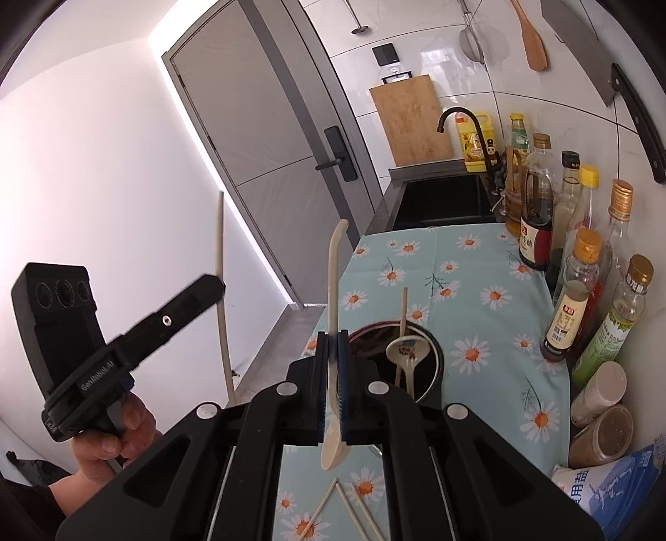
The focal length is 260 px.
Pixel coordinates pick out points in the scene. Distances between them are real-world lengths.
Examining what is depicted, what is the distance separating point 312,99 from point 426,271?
93.0 cm

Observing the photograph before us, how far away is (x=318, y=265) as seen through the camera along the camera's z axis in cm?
164.7

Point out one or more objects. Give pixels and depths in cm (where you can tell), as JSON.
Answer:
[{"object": "daisy tablecloth", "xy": [491, 300], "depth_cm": 38.8}, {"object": "sink", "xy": [441, 200], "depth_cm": 93.4}, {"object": "holder", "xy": [421, 387], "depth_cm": 22.7}, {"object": "salt bag", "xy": [612, 487]}, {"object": "cream plastic spoon", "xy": [333, 271], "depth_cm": 14.5}, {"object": "white spoon", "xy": [402, 352], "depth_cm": 23.4}]

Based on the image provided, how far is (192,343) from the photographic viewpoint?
4.208 feet

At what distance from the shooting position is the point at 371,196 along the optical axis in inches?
46.41

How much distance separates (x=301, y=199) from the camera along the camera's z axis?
4.433 feet

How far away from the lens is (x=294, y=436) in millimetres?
65

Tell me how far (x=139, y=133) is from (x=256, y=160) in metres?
0.735

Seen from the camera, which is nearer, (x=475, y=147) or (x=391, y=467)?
(x=391, y=467)

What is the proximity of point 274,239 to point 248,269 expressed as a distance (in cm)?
28.1

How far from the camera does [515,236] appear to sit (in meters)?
0.479

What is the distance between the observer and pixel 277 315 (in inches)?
75.47

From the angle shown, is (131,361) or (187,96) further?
(187,96)

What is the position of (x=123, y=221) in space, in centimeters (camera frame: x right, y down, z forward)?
(-103.6, -27.9, 95.0)

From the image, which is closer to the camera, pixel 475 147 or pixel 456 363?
pixel 456 363

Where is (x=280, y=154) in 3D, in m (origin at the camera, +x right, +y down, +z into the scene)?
(-0.255, -0.631, 1.199)

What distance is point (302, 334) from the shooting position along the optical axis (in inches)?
70.60

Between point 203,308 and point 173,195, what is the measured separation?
141.6cm
